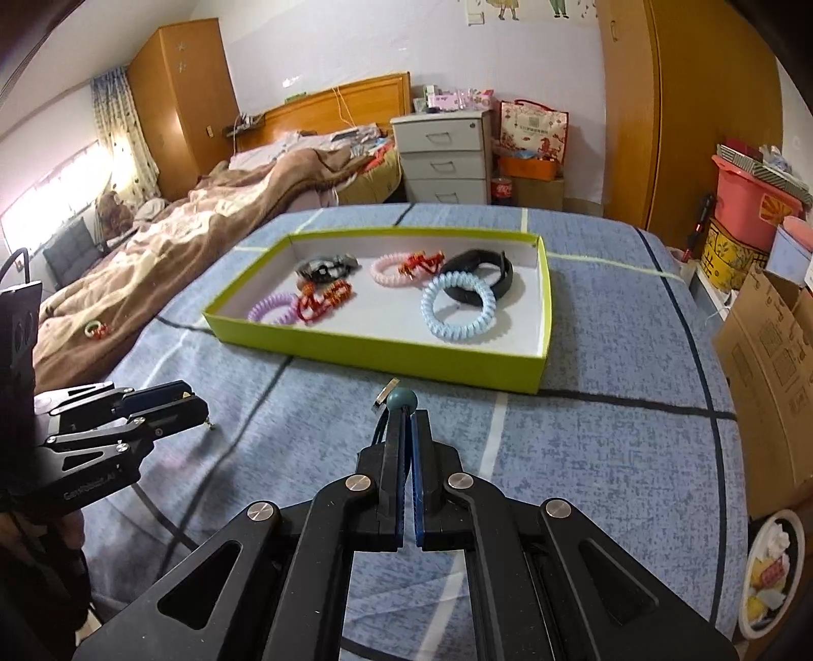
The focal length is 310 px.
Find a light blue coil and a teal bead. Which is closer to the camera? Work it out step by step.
Light blue coil: at (447, 331), depth ~ 21.3 cm
Teal bead: at (402, 398), depth ~ 13.2 cm
Depths: 13.2 < 21.3
Answer: teal bead
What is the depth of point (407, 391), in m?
0.14
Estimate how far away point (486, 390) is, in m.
0.18
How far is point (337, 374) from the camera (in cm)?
20.9
